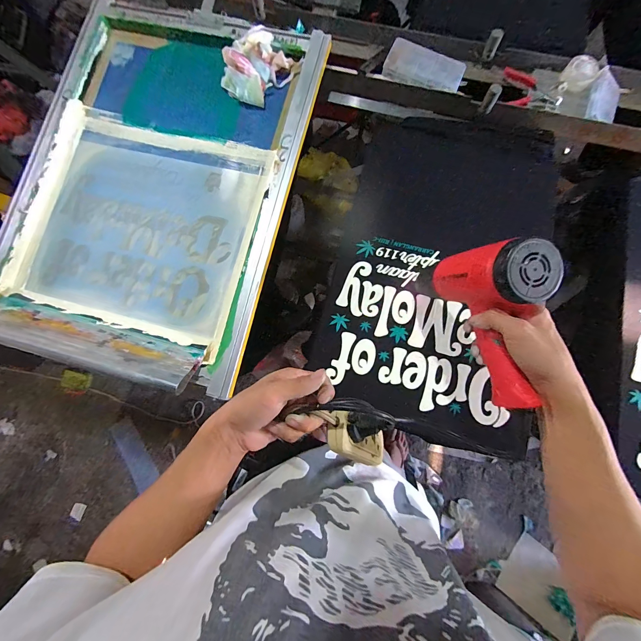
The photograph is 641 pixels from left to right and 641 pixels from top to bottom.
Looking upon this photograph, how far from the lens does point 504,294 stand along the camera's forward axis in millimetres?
329

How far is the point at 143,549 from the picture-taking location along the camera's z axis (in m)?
0.31

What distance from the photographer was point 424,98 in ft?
2.42

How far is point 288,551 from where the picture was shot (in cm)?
26.8

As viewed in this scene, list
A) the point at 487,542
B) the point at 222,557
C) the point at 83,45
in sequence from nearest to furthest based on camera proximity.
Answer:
the point at 222,557 → the point at 83,45 → the point at 487,542

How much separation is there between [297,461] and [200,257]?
1.439 ft

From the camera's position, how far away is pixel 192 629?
0.614 ft

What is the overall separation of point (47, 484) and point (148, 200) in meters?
1.56

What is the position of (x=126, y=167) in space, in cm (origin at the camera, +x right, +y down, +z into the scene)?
(-41.4, -32.5, 66.2)

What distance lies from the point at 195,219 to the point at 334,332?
0.37 m

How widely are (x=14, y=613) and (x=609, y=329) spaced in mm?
906

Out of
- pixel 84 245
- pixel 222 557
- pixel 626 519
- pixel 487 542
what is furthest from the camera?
pixel 487 542

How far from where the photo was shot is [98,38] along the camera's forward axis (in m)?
0.72

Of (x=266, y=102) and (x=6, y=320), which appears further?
(x=266, y=102)

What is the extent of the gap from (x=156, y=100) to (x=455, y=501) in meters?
1.70

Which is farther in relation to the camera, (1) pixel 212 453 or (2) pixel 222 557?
(1) pixel 212 453

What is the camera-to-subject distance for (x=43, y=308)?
0.59 m

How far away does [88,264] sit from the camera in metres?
0.64

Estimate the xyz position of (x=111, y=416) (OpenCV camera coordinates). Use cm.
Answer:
(-98.9, 45.6, 146.7)

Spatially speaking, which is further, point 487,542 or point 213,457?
point 487,542

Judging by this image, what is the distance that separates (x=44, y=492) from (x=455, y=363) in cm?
188.4

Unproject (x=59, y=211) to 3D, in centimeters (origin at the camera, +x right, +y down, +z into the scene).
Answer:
(-55.7, -23.2, 66.3)

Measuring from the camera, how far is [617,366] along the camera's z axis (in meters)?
0.58
